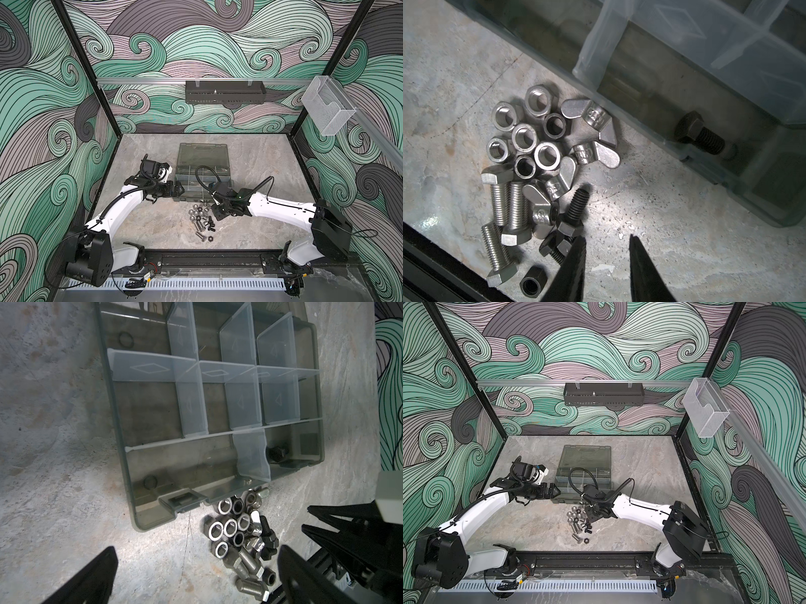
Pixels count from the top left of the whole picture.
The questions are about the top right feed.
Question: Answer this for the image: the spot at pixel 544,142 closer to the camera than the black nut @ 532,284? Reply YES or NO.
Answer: YES

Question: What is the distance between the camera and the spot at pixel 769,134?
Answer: 13.2 centimeters

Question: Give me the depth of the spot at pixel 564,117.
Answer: 14.1 centimeters

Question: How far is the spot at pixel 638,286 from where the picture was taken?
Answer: 6.5 centimeters

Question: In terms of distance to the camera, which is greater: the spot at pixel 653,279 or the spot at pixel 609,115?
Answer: the spot at pixel 609,115

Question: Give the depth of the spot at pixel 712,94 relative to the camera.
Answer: 13.3 centimeters

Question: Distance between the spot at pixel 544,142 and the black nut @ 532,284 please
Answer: 13.0 centimeters

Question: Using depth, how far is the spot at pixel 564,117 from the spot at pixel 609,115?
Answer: 3.7 centimeters

